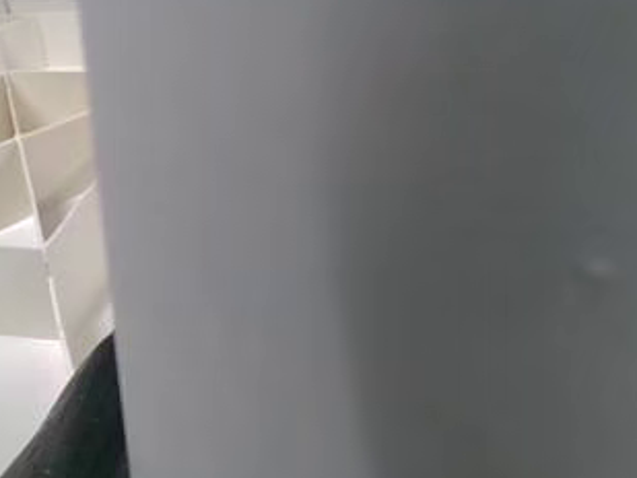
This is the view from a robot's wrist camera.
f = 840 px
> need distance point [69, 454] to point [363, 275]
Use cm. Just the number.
3.0
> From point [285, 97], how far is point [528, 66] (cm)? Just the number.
1.4
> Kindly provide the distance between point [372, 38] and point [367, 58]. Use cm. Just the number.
0.1
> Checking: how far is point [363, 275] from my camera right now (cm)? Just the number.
5.2
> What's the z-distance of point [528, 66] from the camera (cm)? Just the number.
4.7
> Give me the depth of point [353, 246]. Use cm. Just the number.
5.1
